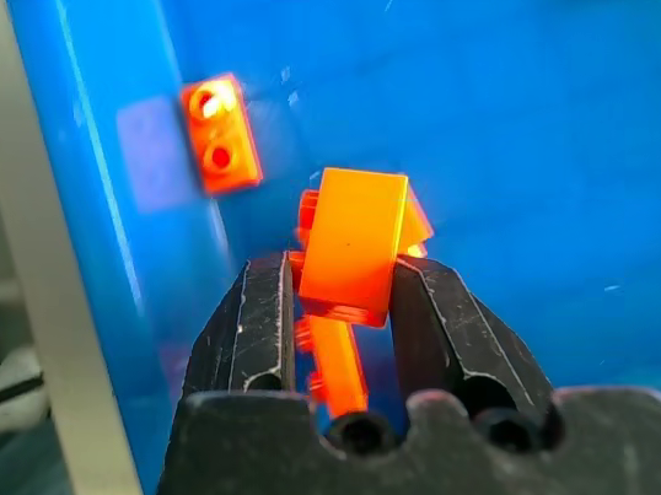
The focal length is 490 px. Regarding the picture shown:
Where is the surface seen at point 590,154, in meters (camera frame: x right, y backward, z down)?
(0.073, -0.140, -0.026)

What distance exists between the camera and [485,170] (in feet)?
0.446

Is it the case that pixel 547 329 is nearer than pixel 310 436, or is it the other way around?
pixel 310 436

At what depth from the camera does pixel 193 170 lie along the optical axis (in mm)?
131

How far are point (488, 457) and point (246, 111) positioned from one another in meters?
0.115

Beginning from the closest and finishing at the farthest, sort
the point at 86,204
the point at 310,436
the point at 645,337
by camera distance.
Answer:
the point at 310,436
the point at 86,204
the point at 645,337

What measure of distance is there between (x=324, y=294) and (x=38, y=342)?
0.322 ft

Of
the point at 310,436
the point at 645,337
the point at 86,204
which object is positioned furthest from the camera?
the point at 645,337

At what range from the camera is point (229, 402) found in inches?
2.38

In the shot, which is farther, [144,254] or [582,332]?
[582,332]

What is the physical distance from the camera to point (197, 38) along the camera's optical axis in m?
0.143

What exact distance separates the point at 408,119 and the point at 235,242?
0.059 meters

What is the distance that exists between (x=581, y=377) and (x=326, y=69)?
11.2cm

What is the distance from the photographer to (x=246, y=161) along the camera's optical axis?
132 millimetres

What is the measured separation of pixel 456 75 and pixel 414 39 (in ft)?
0.053

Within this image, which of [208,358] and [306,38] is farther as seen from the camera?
[306,38]

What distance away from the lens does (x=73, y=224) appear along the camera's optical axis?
81 mm

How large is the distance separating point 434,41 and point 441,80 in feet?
0.040

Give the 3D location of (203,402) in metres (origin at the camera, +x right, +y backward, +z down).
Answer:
(-0.016, -0.060, 0.020)

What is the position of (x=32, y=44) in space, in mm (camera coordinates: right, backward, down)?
(-53, -83, -36)

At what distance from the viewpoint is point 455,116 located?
138 millimetres

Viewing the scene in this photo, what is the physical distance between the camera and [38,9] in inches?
3.36

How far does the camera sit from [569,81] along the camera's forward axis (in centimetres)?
14.1
